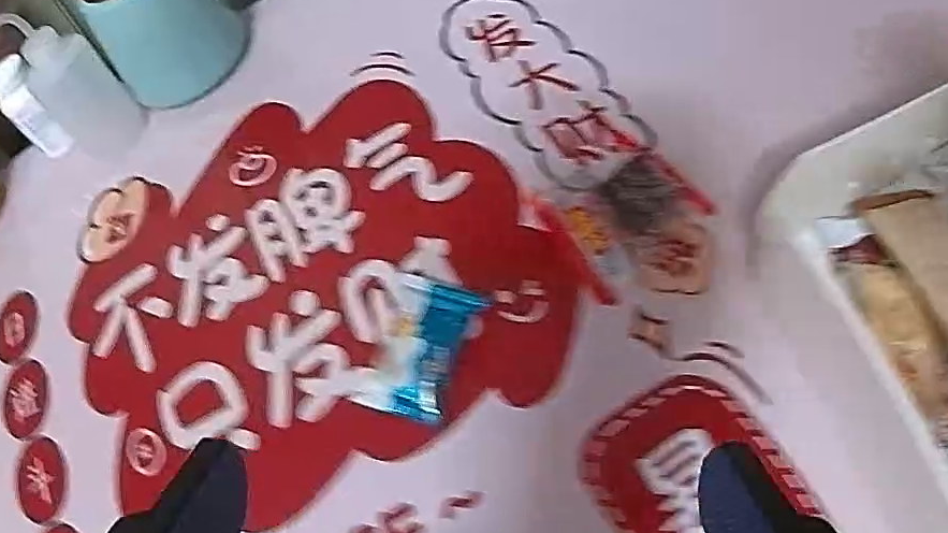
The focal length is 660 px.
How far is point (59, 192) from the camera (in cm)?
49.5
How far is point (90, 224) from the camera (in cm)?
46.9
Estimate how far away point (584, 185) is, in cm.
40.2
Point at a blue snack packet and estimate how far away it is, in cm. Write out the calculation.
Location: (407, 377)
Edge pixels: (394, 412), (445, 283)
Size in the image = sqrt((445 - 394)^2 + (412 - 283)^2) = 139 px
Physical size ≈ 7.7 cm
Distance from the camera = focal length * physical size / size in the image = 660 * 7.7 / 139 = 36.6 cm
